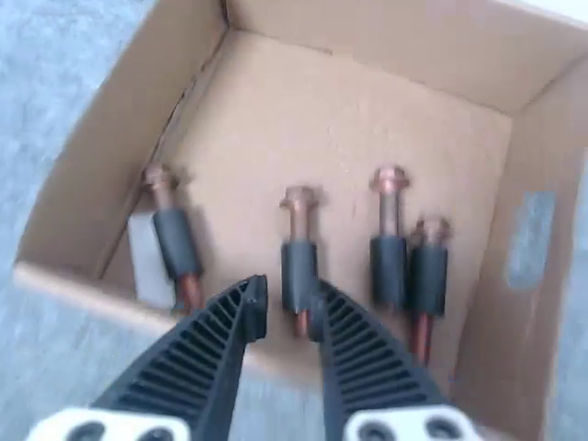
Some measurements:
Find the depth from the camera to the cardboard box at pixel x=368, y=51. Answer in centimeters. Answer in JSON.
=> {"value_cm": 24.2}
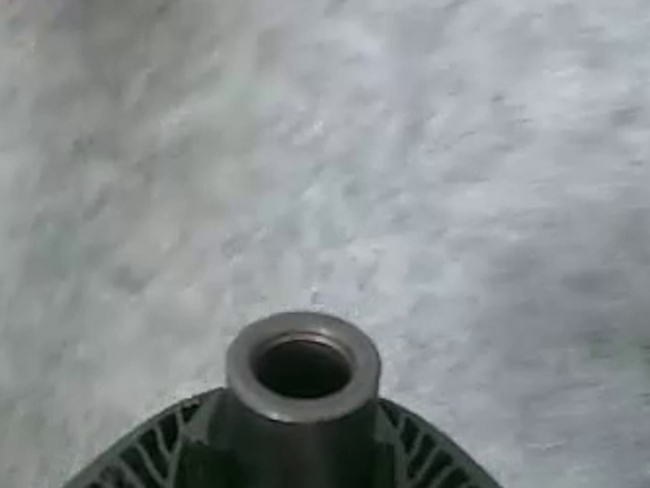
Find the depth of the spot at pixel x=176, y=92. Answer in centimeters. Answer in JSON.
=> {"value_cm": 25.9}
